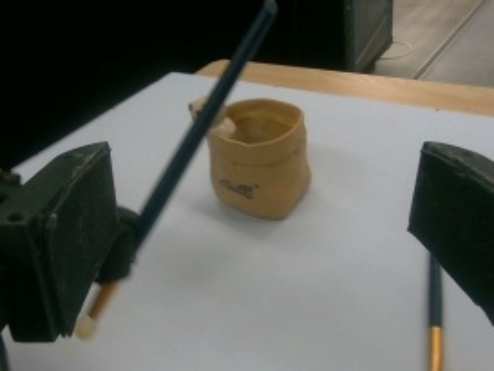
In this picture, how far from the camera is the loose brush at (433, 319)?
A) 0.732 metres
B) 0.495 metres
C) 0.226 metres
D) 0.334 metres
C)

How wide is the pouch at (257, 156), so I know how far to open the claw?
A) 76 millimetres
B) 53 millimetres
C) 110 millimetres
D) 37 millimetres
A)

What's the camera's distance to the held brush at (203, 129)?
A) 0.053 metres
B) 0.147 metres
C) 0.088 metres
B)

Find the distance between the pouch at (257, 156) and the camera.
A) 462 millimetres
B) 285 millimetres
B)

